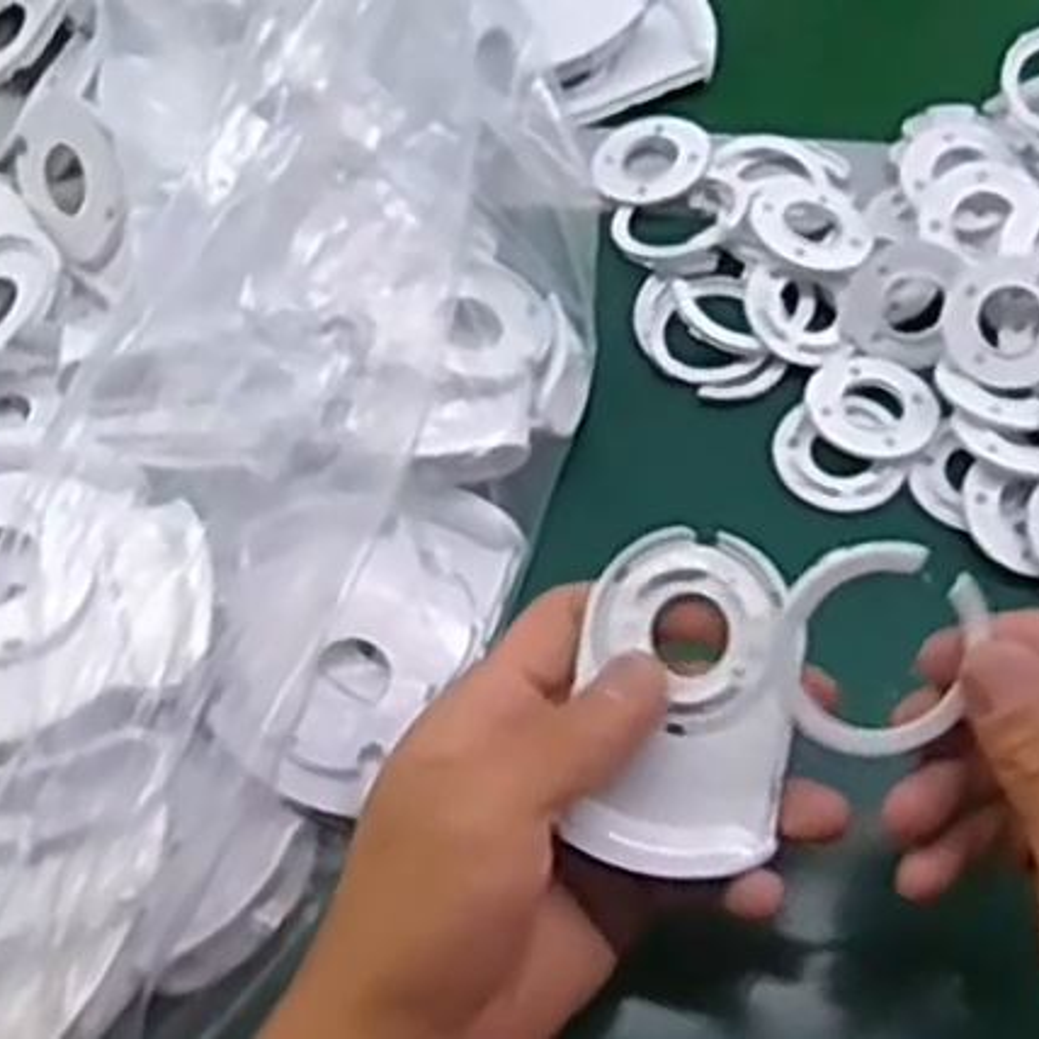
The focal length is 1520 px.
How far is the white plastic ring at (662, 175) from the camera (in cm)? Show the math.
Edges: (590, 161), (709, 161)
True size ≈ 4.4 cm
Apparent size = 709 - 590 = 119 px
Distance from the camera = focal length · true size / apparent size = 1520 · 4.4 / 119 = 56.2 cm
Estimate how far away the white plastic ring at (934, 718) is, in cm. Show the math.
Edges: (774, 634), (987, 634)
True size ≈ 5.0 cm
Apparent size = 987 - 774 = 213 px
Distance from the camera = focal length · true size / apparent size = 1520 · 5.0 / 213 = 35.7 cm
